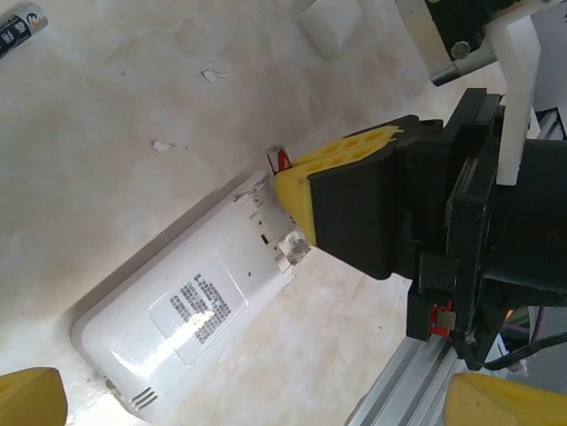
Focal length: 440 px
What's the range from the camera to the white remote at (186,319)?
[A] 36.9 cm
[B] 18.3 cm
B
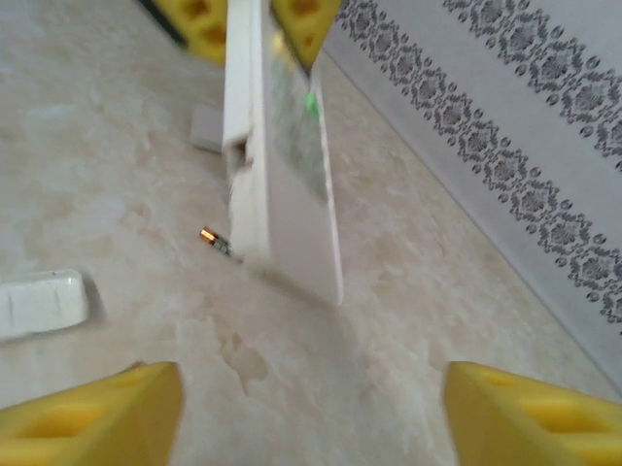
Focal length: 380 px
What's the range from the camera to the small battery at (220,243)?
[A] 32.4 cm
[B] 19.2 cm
A
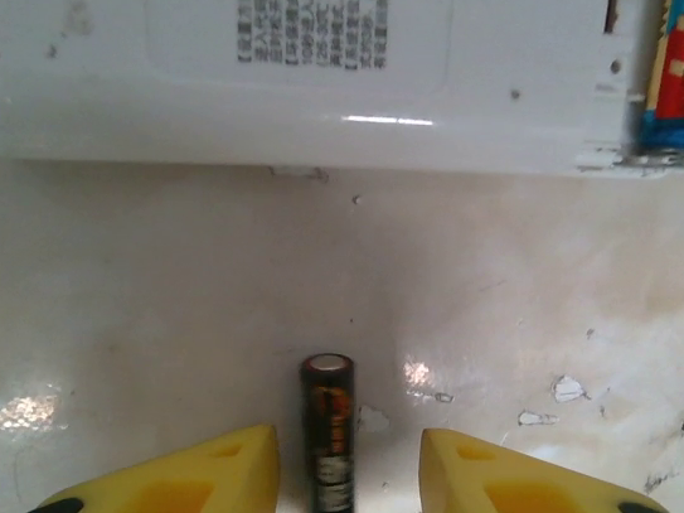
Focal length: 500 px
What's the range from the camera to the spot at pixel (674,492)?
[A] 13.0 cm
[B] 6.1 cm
A
